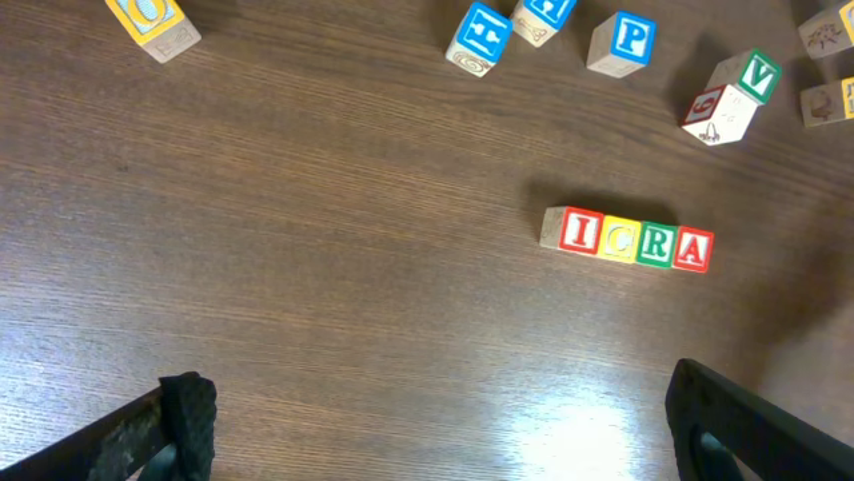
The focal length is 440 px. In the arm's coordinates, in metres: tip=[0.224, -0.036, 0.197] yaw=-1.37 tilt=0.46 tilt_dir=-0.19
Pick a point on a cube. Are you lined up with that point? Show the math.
Cube: pixel (152, 19)
Going straight down, the gripper lands at: (369, 279)
Error right in the picture: about -0.123 m
Error up in the picture: about 0.152 m
Picture right, in the arm's axes = (cos(yaw), sin(yaw)) = (cos(-1.37), sin(-1.37)) = (0.199, -0.980)
Picture up, in the arm's axes = (-sin(yaw), cos(yaw)) = (0.980, 0.199)
Move = error right * picture right + error up * picture up = -0.123 * (0.199, -0.980) + 0.152 * (0.980, 0.199) = (0.124, 0.151) m
Target = tip + move = (0.224, -0.036) + (0.124, 0.151) = (0.348, 0.115) m
Length of the move = sqrt(0.124^2 + 0.151^2) = 0.195 m
Lined up (within 0.02 m)? 0.195 >= 0.02, so no
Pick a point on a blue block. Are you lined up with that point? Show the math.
Blue block: pixel (633, 42)
Going straight down, the gripper lands at: (369, 279)
Error right in the picture: about 0.177 m
Error up in the picture: about 0.165 m
Picture right, in the arm's axes = (cos(yaw), sin(yaw)) = (cos(-1.37), sin(-1.37)) = (0.199, -0.980)
Picture up, in the arm's axes = (-sin(yaw), cos(yaw)) = (0.980, 0.199)
Move = error right * picture right + error up * picture up = 0.177 * (0.199, -0.980) + 0.165 * (0.980, 0.199) = (0.197, -0.141) m
Target = tip + move = (0.224, -0.036) + (0.197, -0.141) = (0.421, -0.177) m
Length of the move = sqrt(0.197^2 + (-0.141)^2) = 0.242 m
Lined up (within 0.02 m)? 0.242 >= 0.02, so no
